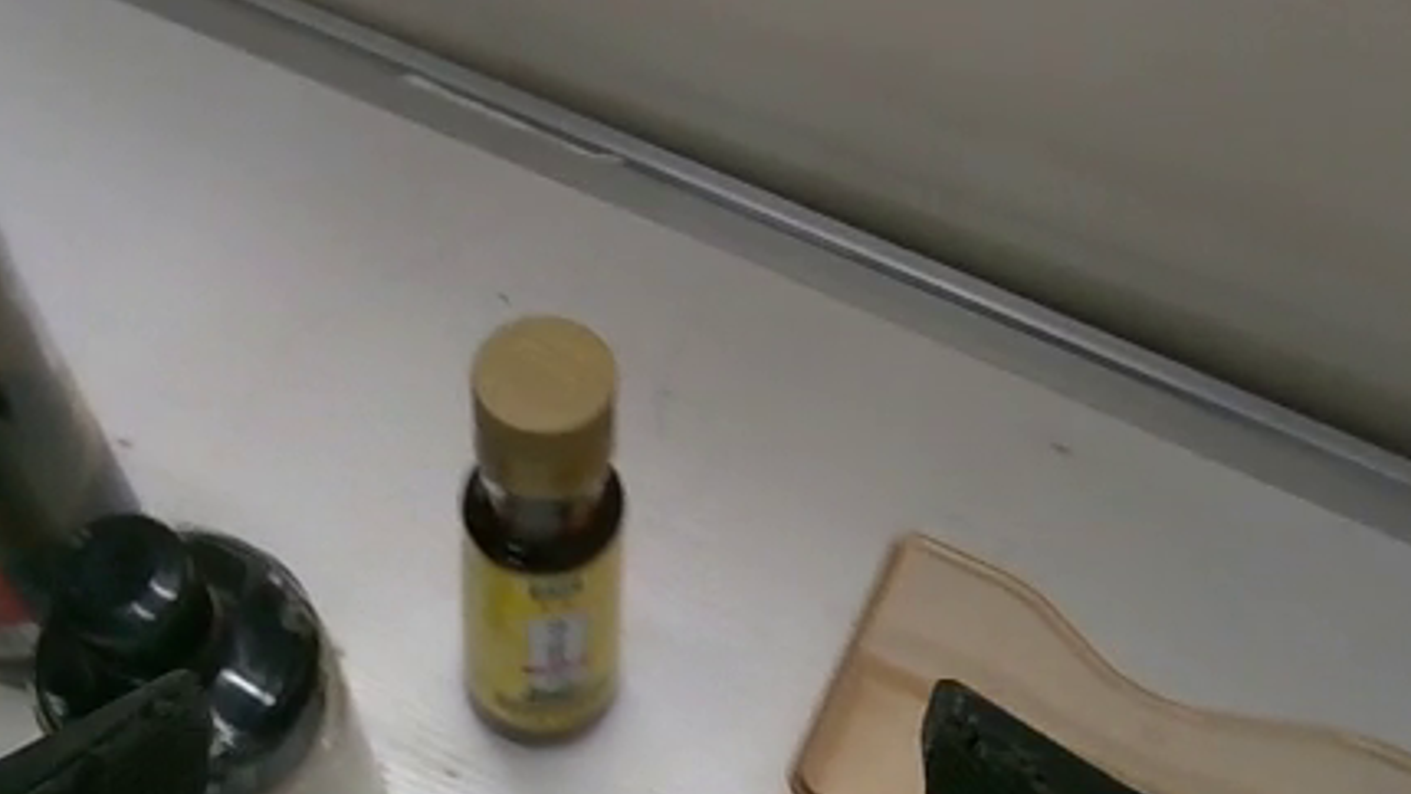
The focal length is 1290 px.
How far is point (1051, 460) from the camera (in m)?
0.42
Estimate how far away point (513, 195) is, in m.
0.47
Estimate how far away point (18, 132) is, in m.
0.47
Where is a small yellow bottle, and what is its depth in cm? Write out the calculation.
Position in the image: (543, 506)
Edges: (467, 529), (618, 529)
Apparent size = 618 - 467 = 151 px
Actual size ~ 3.3 cm
Distance = focal length * actual size / apparent size = 1290 * 3.3 / 151 = 28.2 cm
